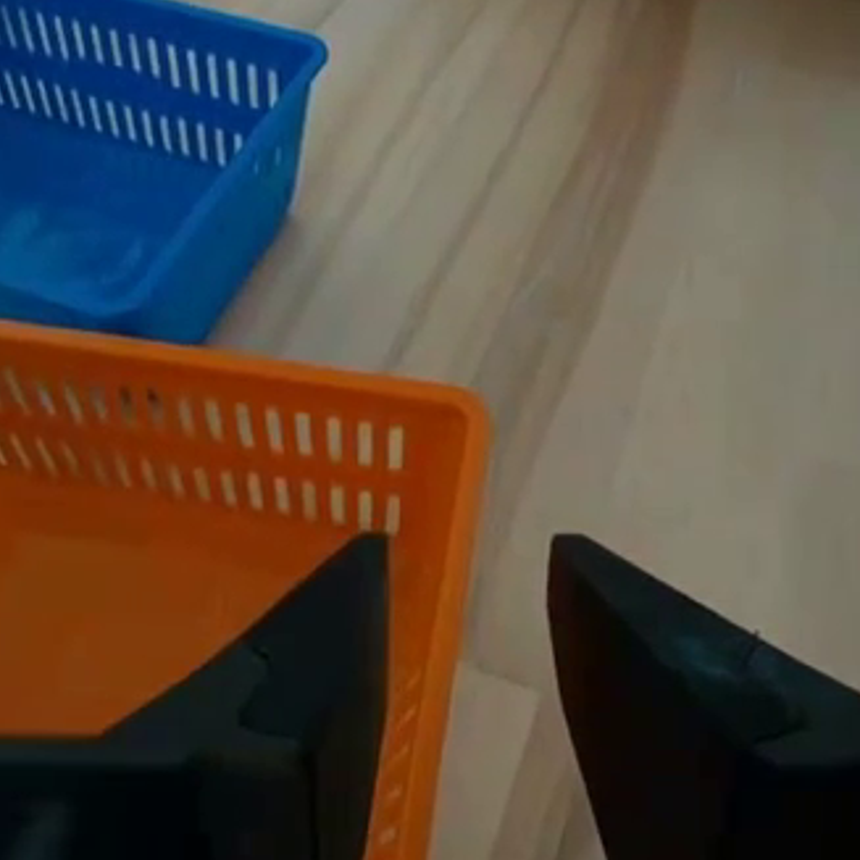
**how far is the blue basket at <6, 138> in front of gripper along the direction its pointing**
22.4 cm

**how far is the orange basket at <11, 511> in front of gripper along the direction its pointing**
10.8 cm

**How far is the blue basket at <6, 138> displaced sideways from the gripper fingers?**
15.4 cm to the left

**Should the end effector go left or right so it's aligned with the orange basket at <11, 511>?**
left

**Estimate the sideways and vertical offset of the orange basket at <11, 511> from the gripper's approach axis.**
11.5 cm to the left, 4.2 cm down

